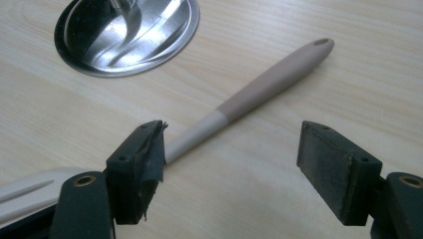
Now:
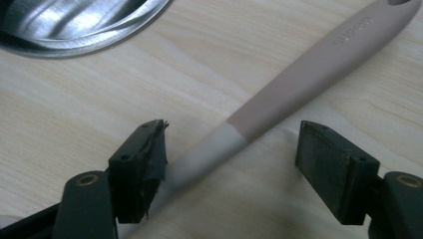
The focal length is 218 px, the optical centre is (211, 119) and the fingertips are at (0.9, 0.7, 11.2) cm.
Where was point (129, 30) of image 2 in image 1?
[158, 61]
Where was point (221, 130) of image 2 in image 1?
[212, 115]
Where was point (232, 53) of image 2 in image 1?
[222, 74]
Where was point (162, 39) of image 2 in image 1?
[178, 67]
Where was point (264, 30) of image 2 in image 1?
[242, 61]
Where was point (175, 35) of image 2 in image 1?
[186, 65]
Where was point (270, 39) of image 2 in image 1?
[246, 66]
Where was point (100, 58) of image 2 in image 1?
[140, 77]
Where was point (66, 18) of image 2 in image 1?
[120, 55]
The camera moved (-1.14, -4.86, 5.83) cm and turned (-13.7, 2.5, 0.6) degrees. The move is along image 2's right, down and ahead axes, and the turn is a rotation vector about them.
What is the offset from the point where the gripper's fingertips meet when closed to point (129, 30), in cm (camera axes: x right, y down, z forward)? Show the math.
Same point in image 1: (158, 61)
Lens distortion: small
Corrected for the turn = (158, 61) rotated by (13.7, -2.5, -0.6) degrees = (141, 0)
Shift in y = 0 - 30 = -30 px
Pixels from centre = 0 - 119 = -119 px
Depth = (focal length × move down - pixels from centre × move ahead) / shift = (218 × (-4.86) - (-119) × 5.83) / (-30) = (-1059.48 - (-693.77)) / (-30) = -365.71 / (-30) = 12.2 cm
Right of the camera = (x - centre x) × depth / focal length = (129 - 211) × 12.2 / 218 = -4.6 cm
Down from the camera = (y - centre y) × depth / focal length = (30 - 119) × 12.2 / 218 = -5.0 cm
From the fingertips = (right, down, depth) - fingertips = (-4.6, -5.0, 12.2) - (0.9, 0.7, 11.2) = (-5.5, -5.7, 1.0) cm
Is that point where the fingertips would close? no
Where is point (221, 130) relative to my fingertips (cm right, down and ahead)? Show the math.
Same point in image 1: (212, 115)
Lens distortion: small
Corrected for the turn = (212, 115) rotated by (13.7, -2.5, -0.6) degrees = (202, 62)
Shift in y = 62 - 130 = -68 px
Pixels from centre = 62 - 119 = -57 px
Depth = (focal length × move down - pixels from centre × move ahead) / shift = (218 × (-4.86) - (-57) × 5.83) / (-68) = (-1059.48 - (-332.31)) / (-68) = -727.17 / (-68) = 10.7 cm
Right of the camera = (x - centre x) × depth / focal length = (221 - 211) × 10.7 / 218 = 0.5 cm
Down from the camera = (y - centre y) × depth / focal length = (130 - 119) × 10.7 / 218 = 0.5 cm
From the fingertips = (right, down, depth) - fingertips = (0.5, 0.5, 10.7) - (0.9, 0.7, 11.2) = (-0.4, -0.2, -0.5) cm
Is that point where the fingertips would close? yes
